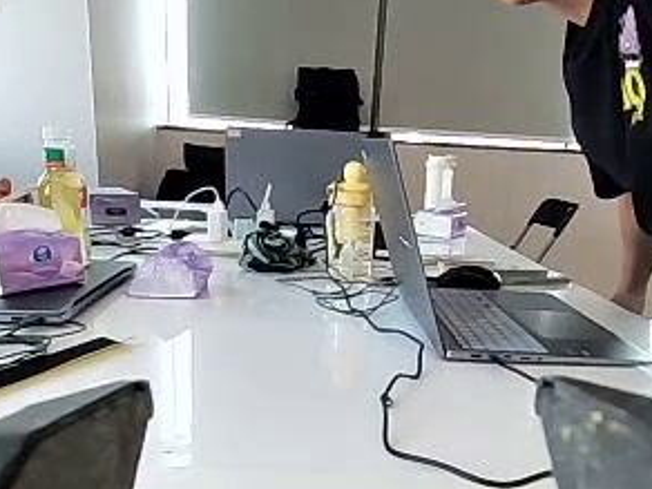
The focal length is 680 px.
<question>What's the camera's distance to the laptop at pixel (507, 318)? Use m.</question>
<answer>0.848 m.</answer>
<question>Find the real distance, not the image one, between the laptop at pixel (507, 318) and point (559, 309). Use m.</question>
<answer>0.115 m.</answer>
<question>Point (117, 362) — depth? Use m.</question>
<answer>0.652 m.</answer>
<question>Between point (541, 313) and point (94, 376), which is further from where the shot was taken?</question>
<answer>Point (541, 313).</answer>
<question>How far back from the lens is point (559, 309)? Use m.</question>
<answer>0.918 m.</answer>
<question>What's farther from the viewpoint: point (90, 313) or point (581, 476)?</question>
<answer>Point (90, 313).</answer>
